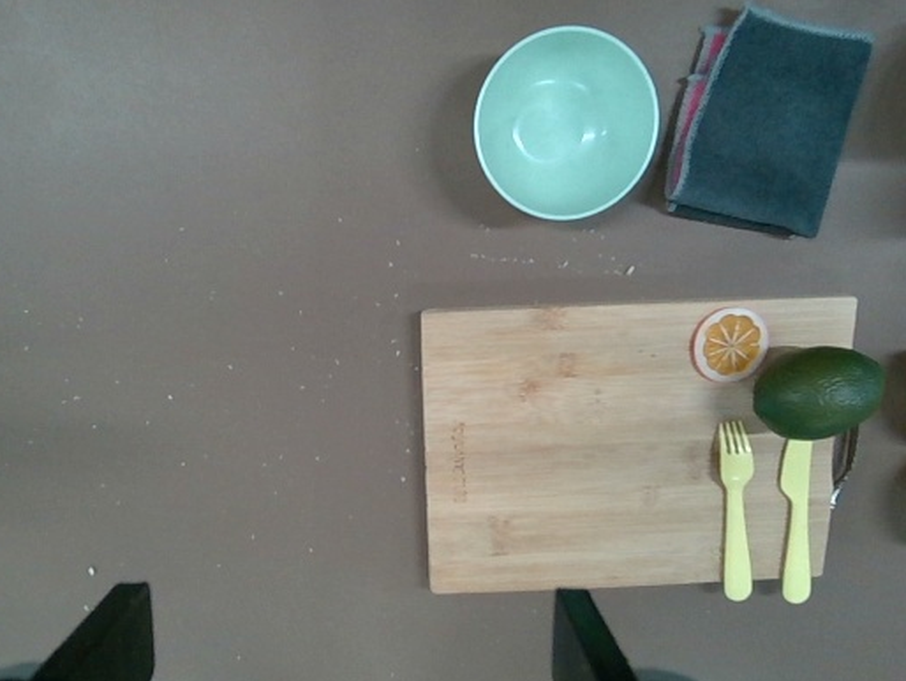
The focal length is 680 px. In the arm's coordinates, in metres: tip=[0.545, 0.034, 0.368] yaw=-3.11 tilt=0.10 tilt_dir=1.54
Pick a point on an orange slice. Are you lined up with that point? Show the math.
Orange slice: at (730, 339)
Where the gripper would land: (388, 328)
Offset right in the image: about 0.257 m
Offset up in the image: about -0.009 m
Image right, in the arm's axes = (cos(yaw), sin(yaw)) = (cos(-3.11), sin(-3.11)) = (-1.000, -0.032)
Image up, in the arm's axes = (-sin(yaw), cos(yaw)) = (0.032, -1.000)
Move = offset right * image right + offset up * image up = 0.257 * (-1.000, -0.032) + (-0.009) * (0.032, -1.000) = (-0.257, 0.001) m
Goal = tip + move = (0.545, 0.034) + (-0.257, 0.001) = (0.288, 0.035) m
Distance to move = sqrt((-0.257)^2 + 0.001^2) = 0.257 m
Lined up (within 0.02 m)? 0.257 >= 0.02, so no
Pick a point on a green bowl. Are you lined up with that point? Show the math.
Green bowl: at (566, 113)
Where the gripper would land: (388, 328)
Offset right in the image: about 0.128 m
Offset up in the image: about 0.154 m
Image right, in the arm's axes = (cos(yaw), sin(yaw)) = (cos(-3.11), sin(-3.11)) = (-1.000, -0.032)
Image up, in the arm's axes = (-sin(yaw), cos(yaw)) = (0.032, -1.000)
Move = offset right * image right + offset up * image up = 0.128 * (-1.000, -0.032) + 0.154 * (0.032, -1.000) = (-0.123, -0.158) m
Goal = tip + move = (0.545, 0.034) + (-0.123, -0.158) = (0.422, -0.124) m
Distance to move = sqrt((-0.123)^2 + (-0.158)^2) = 0.200 m
Lined up (within 0.02 m)? 0.200 >= 0.02, so no
